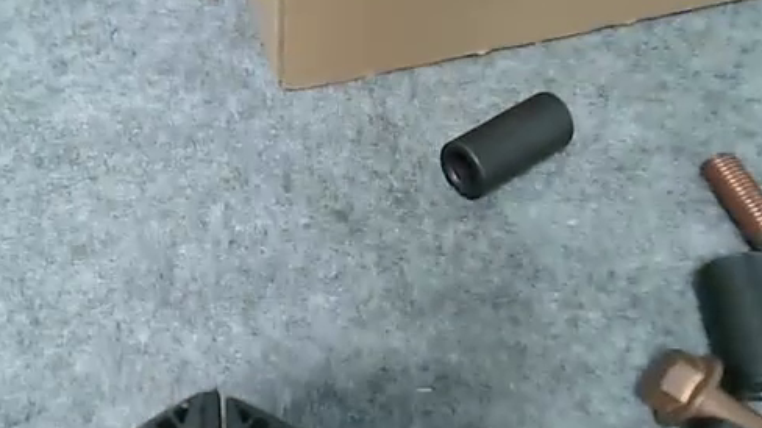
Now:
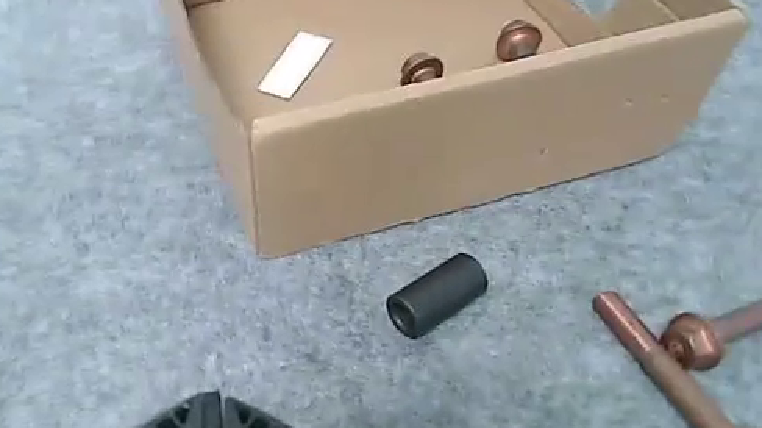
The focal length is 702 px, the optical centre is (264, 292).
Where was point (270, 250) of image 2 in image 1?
[296, 80]
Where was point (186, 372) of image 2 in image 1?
[185, 224]
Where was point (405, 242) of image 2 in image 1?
[466, 80]
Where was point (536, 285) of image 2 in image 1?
[628, 141]
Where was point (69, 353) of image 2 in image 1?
[37, 194]
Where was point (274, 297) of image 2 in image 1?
[298, 139]
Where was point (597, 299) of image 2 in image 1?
[709, 162]
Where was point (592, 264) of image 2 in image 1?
[700, 120]
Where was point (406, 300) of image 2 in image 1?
[471, 149]
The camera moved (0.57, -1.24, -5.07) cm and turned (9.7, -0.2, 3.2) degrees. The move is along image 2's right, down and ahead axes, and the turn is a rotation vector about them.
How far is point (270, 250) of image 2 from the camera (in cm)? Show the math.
Match in image 1: (296, 80)
Lens distortion: small
Without the rotation = (296, 80) rotated by (-9.7, 0.2, -3.2) degrees = (289, 203)
Shift in y = 203 - 250 = -47 px
Pixels from centre = 203 - 292 = -89 px
Depth = (focal length * move down - pixels from centre * move ahead) / shift = (702 * (-1.24) - (-89) * (-5.07)) / (-47) = (-870.48 - 451.23) / (-47) = -1321.71 / (-47) = 28.1 cm
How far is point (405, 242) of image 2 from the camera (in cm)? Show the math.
Match in image 1: (466, 80)
Lens distortion: small
Without the rotation = (466, 80) rotated by (-9.7, 0.2, -3.2) degrees = (453, 194)
Shift in x = 453 - 405 = 48 px
Pixels from centre = 453 - 264 = 189 px
Depth = (focal length * move right - pixels from centre * move ahead) / shift = (702 * 0.57 - 189 * (-5.07)) / 48 = (400.14 - (-958.23)) / 48 = 1358.37 / 48 = 28.3 cm
